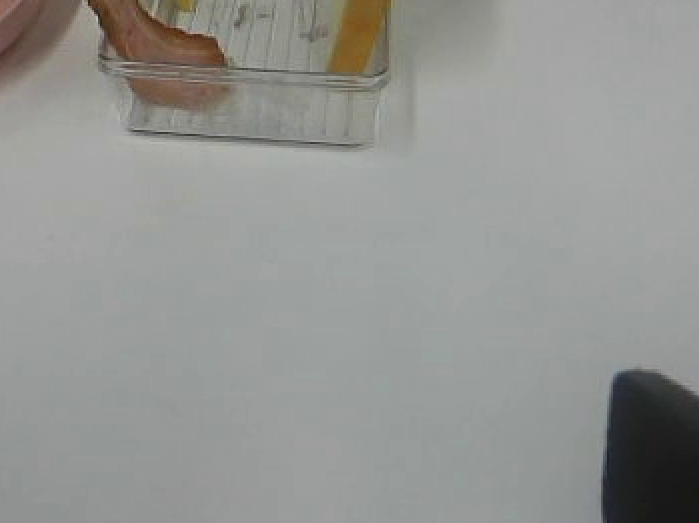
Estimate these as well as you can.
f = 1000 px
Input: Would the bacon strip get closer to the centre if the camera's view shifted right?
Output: no
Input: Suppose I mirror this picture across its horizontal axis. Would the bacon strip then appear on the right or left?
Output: left
